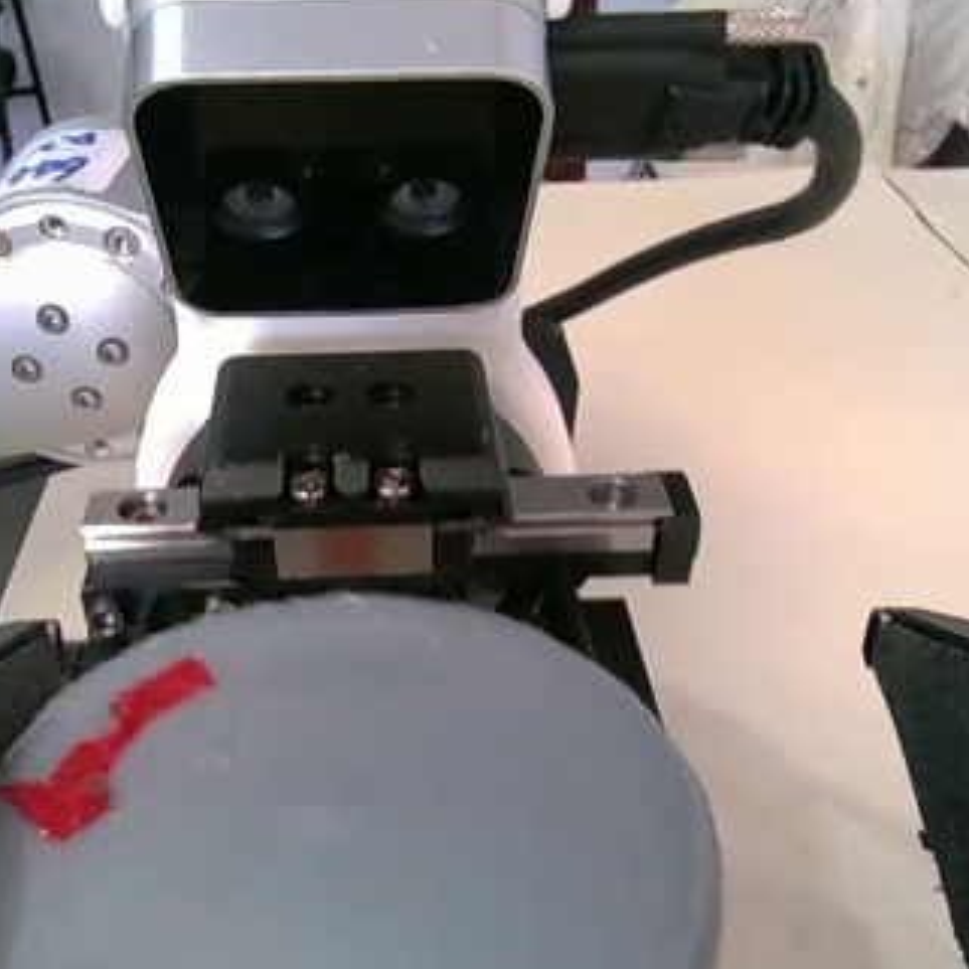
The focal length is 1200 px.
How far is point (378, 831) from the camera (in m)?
0.075
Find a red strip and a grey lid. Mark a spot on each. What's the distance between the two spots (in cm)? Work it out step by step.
Red strip: at (67, 804), depth ≈ 7.8 cm
Grey lid: at (369, 958), depth ≈ 6.8 cm
Difference in the image plane ≈ 2.1 cm
Depth difference = 7.8 - 6.8 = 1.0 cm
Total distance = √(difference in the image plane² + depth difference²) = √(2.1² + 1.0²) = 2.3 cm
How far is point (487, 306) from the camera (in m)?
0.158
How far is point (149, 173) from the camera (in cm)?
12.7
